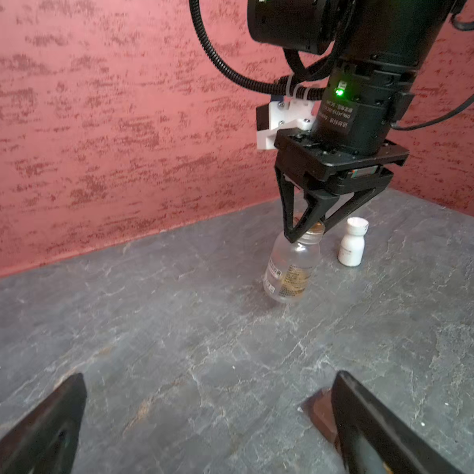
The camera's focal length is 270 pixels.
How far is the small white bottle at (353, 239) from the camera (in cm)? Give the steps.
Actual size ≈ 7.9 cm
Edge pixels: (347, 265), (359, 217)
Apparent size = √((359 - 347)² + (265 - 217)²) = 49 px
Depth = focal length · actual size / apparent size = 270 · 7.9 / 49 = 43.5 cm
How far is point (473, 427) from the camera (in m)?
0.251
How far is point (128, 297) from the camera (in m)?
0.433
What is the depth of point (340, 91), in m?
0.198
